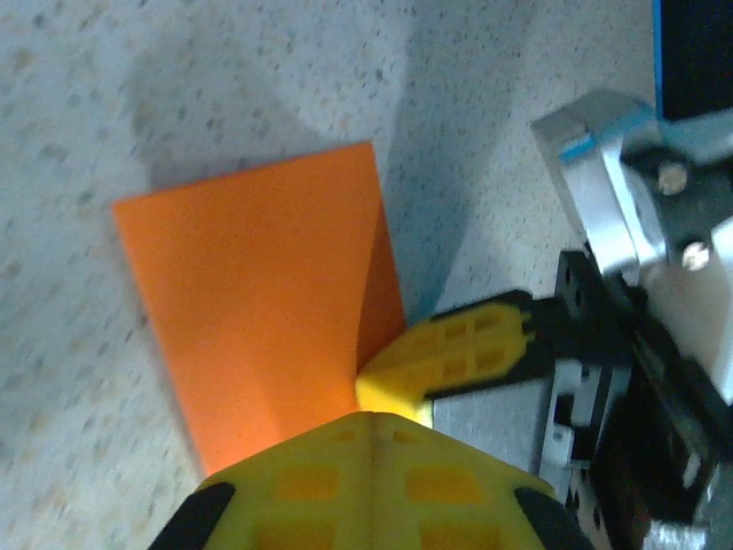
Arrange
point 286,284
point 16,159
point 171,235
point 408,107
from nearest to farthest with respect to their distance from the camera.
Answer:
point 16,159
point 171,235
point 286,284
point 408,107

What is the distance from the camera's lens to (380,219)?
170mm

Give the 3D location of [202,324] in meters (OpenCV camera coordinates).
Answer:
(-0.046, 0.014, 0.123)

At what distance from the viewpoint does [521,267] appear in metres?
0.257

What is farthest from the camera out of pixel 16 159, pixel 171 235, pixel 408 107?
pixel 408 107

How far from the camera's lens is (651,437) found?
12.0cm

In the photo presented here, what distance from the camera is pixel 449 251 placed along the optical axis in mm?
204

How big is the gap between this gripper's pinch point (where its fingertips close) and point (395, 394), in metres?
0.052

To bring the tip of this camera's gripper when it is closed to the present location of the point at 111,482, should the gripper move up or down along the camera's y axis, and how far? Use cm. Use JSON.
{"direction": "down", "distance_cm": 1.8}

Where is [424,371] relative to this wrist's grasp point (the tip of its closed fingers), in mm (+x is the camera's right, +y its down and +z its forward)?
(18, -2, 54)

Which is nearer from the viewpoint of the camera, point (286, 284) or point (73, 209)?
point (73, 209)

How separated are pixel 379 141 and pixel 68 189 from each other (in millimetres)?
104

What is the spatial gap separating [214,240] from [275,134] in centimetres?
3.8

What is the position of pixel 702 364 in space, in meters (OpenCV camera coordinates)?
(0.090, 0.024, 0.118)

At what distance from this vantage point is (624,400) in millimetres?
126

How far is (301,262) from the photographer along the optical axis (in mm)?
146

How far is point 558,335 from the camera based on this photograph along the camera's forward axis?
13.4 cm

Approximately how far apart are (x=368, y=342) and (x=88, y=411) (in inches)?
3.71

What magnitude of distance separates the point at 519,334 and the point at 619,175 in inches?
2.29

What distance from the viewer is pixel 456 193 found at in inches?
8.06

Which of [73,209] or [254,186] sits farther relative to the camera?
[254,186]

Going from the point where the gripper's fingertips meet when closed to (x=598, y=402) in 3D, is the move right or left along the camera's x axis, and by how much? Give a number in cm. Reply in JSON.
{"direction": "right", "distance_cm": 6.5}

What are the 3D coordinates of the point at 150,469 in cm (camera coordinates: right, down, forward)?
(-5.7, 5.1, 11.6)

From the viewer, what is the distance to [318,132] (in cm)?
14.7

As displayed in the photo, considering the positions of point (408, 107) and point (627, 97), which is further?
point (408, 107)

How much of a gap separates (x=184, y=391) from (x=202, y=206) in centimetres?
5.0
